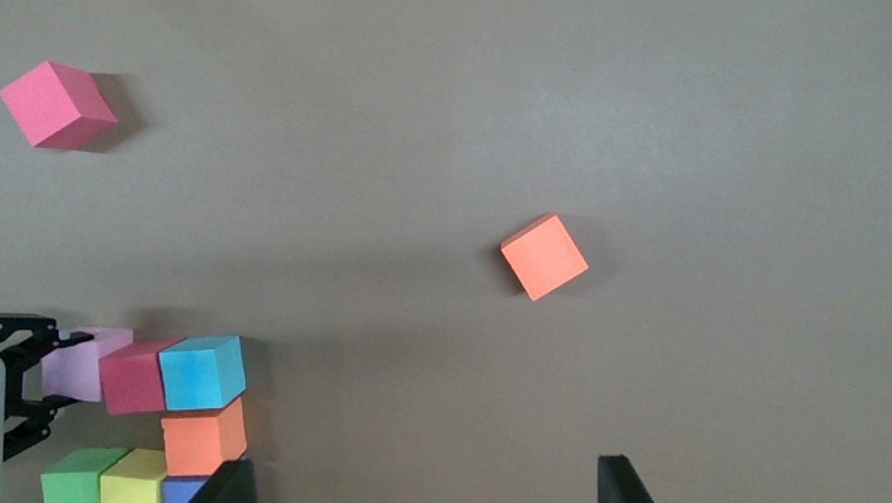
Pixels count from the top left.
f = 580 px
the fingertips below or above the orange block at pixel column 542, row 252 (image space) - below
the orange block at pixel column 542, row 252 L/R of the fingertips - right
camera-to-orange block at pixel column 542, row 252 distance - 55 centimetres
